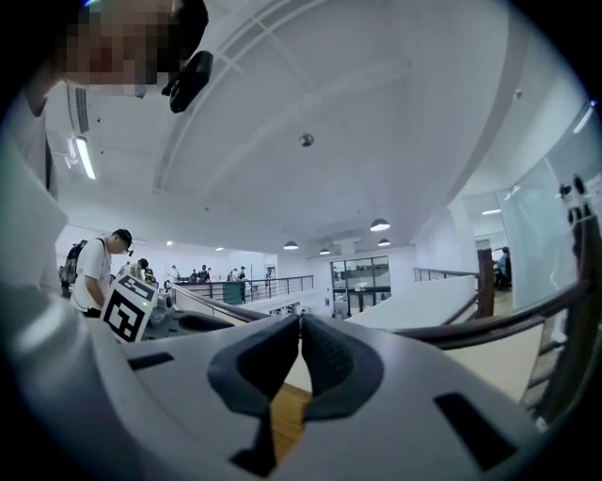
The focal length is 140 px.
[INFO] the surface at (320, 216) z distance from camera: 4.58 m.
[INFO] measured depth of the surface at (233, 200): 3.69 m.
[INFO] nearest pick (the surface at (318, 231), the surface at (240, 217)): The surface at (240, 217).
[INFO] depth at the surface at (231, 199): 3.65 m.
